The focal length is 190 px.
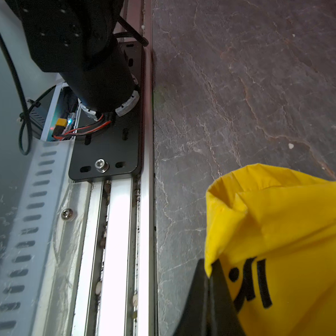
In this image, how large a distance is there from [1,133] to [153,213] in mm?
209

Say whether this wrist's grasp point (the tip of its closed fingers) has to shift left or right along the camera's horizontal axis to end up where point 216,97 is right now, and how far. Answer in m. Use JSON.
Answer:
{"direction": "right", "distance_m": 0.045}

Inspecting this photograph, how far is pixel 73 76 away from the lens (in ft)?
0.605

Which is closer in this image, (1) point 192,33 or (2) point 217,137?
(2) point 217,137

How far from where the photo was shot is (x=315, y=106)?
0.196m

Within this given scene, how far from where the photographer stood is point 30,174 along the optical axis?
231 millimetres

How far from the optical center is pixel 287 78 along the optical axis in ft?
0.723

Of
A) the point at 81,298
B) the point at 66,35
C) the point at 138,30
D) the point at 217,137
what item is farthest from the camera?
the point at 138,30

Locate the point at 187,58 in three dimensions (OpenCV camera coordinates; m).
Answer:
(0.031, -0.149, 0.268)

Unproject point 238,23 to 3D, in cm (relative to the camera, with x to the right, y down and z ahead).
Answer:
(11.4, -22.0, 28.3)

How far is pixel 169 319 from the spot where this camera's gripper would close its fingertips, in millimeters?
85

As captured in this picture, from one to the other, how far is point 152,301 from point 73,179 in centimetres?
13.0

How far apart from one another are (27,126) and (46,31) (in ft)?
0.513

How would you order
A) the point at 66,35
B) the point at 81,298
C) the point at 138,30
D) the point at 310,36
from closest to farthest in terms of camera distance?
the point at 66,35, the point at 81,298, the point at 310,36, the point at 138,30

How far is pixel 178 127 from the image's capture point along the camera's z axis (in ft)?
0.729

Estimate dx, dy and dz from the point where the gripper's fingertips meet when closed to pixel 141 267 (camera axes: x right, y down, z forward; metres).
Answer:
(-0.039, 0.032, 0.077)

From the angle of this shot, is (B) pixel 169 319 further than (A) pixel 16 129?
No

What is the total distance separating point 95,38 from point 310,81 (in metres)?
0.245

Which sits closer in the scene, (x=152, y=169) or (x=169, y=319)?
(x=169, y=319)

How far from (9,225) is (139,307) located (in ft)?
0.471

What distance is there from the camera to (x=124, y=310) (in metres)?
0.160

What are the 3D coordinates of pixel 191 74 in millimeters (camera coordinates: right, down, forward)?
(34, -120, 253)

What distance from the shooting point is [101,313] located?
0.164 metres

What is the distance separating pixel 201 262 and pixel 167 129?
159mm

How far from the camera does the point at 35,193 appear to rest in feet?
0.721

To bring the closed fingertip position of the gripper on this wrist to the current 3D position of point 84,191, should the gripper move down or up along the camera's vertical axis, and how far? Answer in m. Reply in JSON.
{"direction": "up", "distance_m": 0.027}

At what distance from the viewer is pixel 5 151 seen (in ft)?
0.821
